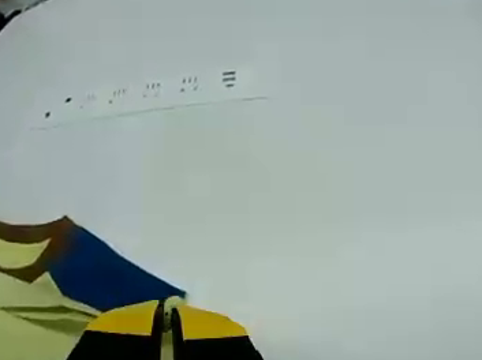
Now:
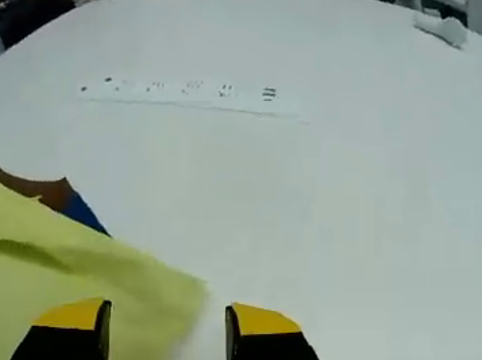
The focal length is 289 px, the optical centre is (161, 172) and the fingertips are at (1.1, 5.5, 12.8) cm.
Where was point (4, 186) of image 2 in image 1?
[6, 241]
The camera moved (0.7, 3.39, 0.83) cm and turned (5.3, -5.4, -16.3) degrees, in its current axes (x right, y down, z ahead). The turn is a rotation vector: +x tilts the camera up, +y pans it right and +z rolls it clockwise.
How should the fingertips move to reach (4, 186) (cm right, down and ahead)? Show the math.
Match in image 1: (6, 241)
Lens distortion: noticeable, but triangulation still works here
With the camera's turn undone = (6, 241) rotated by (-5.3, 5.4, 16.3) degrees = (20, 224)
Parallax in y = 224 - 186 = 38 px
Pixels from centre = 224 - 172 = 52 px
Depth = (focal length * move down - pixels from centre * move ahead) / parallax = (289 * 3.39 - 52 * 0.83) / 38 = (979.71 - 43.16) / 38 = 936.55 / 38 = 24.6 cm
Right of the camera: about -14.9 cm
Down from the camera: about 1.3 cm
From the fingertips = (right, down, depth) - fingertips = (-14.9, 1.3, 24.6) - (1.1, 5.5, 12.8) = (-16.0, -4.2, 11.8) cm
Between the fingers? no
